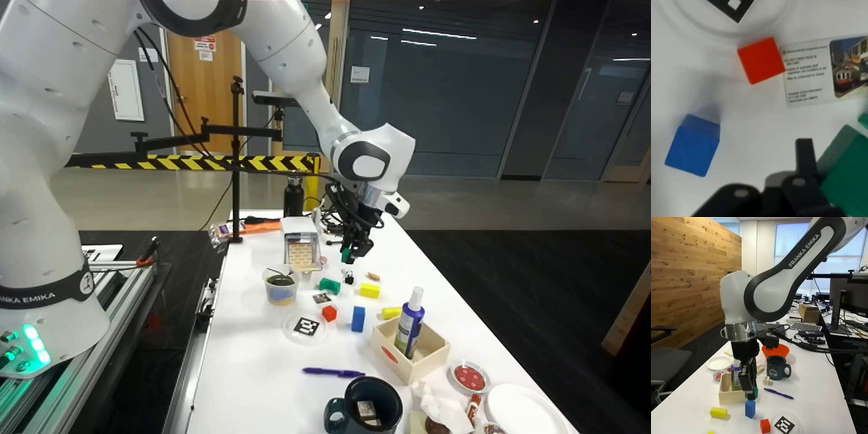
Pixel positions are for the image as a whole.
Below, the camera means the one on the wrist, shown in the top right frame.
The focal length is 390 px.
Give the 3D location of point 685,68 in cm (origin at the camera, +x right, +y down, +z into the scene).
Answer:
(-6.0, -3.3, 32.2)

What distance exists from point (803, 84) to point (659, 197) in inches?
6.20

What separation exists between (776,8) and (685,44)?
0.263ft

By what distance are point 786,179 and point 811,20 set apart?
225 millimetres

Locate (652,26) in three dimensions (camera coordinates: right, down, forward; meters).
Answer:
(-0.085, -0.065, 0.315)

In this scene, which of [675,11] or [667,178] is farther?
[667,178]

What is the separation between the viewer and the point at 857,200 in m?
0.148

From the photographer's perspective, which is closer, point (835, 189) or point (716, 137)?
point (835, 189)

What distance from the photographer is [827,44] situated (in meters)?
0.330

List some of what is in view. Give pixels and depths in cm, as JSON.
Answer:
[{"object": "blue block", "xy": [693, 145], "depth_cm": 26.8}, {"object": "red cube", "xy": [760, 60], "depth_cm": 29.9}, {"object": "green cube", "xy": [866, 178], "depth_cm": 14.7}]

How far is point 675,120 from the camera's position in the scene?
0.328 meters

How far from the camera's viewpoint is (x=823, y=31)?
32.8 centimetres

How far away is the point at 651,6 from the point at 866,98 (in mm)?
197

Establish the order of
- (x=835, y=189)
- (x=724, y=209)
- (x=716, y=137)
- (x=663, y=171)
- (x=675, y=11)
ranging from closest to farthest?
(x=724, y=209) < (x=835, y=189) < (x=716, y=137) < (x=675, y=11) < (x=663, y=171)

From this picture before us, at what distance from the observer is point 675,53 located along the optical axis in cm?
31.9

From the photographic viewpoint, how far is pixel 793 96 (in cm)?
33.4

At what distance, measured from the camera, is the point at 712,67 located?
324mm

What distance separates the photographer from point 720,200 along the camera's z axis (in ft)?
0.379
